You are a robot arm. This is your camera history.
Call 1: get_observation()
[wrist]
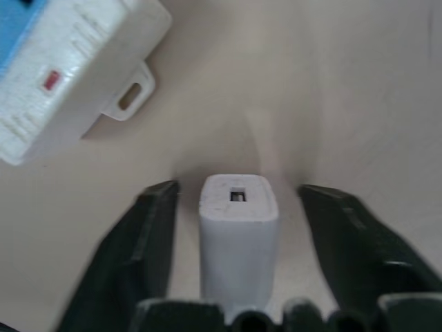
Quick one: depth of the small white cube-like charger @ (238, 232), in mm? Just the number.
81
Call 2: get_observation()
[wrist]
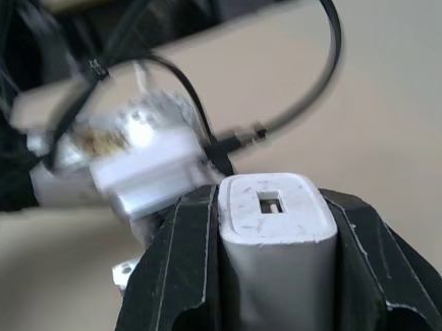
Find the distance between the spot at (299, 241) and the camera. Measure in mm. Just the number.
68
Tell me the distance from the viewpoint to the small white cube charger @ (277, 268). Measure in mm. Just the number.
69
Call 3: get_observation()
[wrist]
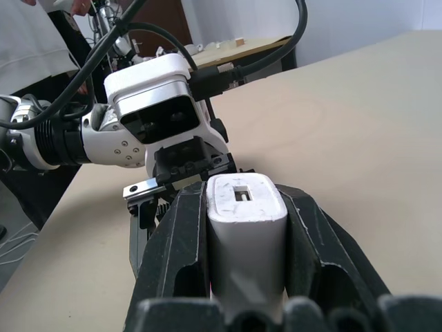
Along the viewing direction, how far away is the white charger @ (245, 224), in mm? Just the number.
68
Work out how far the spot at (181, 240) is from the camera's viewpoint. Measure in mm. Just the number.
61
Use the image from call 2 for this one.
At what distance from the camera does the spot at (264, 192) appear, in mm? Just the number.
84
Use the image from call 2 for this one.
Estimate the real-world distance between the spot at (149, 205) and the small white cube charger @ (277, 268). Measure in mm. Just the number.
109
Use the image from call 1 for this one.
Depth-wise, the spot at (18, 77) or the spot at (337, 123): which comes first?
spot at (18, 77)
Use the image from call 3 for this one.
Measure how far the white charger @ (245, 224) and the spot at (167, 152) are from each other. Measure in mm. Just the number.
118
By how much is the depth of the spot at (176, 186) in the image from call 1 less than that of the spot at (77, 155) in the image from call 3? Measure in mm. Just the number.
170
